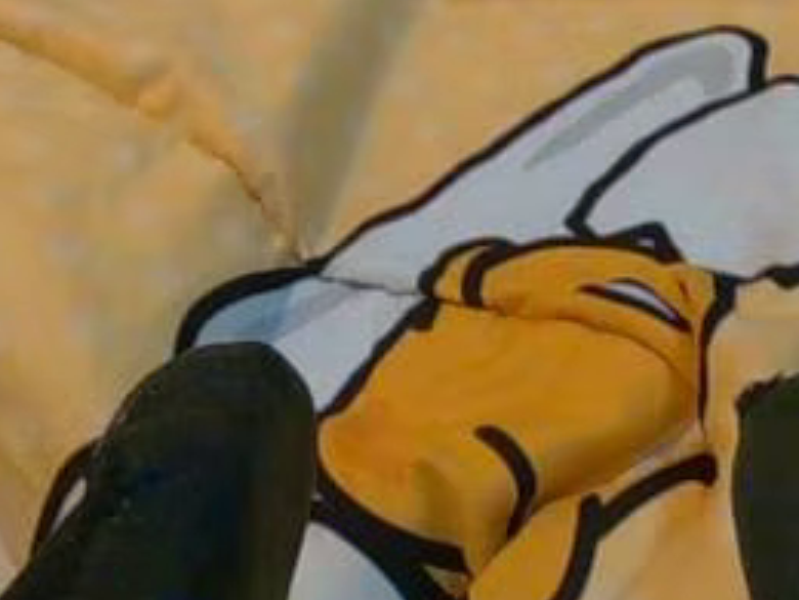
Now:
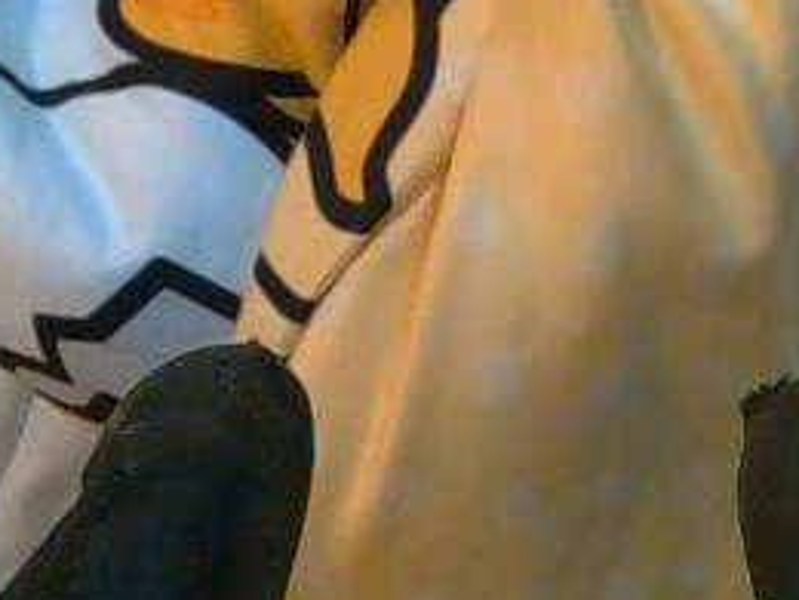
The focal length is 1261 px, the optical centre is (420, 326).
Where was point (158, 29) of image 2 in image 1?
[344, 472]
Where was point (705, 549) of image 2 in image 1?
out of view
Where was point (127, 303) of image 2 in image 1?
out of view
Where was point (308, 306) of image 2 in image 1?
out of view
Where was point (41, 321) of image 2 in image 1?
out of view
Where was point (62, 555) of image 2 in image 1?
on the gripper
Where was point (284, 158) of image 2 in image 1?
out of view
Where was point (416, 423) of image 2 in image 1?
out of view
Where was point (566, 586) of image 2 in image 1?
out of view
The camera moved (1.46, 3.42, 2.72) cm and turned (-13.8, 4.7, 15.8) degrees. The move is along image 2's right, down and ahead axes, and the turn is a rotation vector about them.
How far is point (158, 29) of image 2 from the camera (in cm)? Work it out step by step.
Match in image 1: (344, 472)
Lens distortion: small
Corrected for the turn = (344, 472) rotated by (13.8, -4.7, -15.8) degrees = (241, 200)
Disparity in y = 200 - 29 = 171 px
Pixels from centre = 200 - 326 = -126 px
Depth = (focal length × move down - pixels from centre × move ahead) / disparity = (1261 × 3.42 - (-126) × 2.72) / 171 = (4312.62 - (-342.72)) / 171 = 4655.34 / 171 = 27.2 cm
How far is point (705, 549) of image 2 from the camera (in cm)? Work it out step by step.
Match in image 1: out of view, so can't triangulate
Depth by eye ≈ 28.7 cm
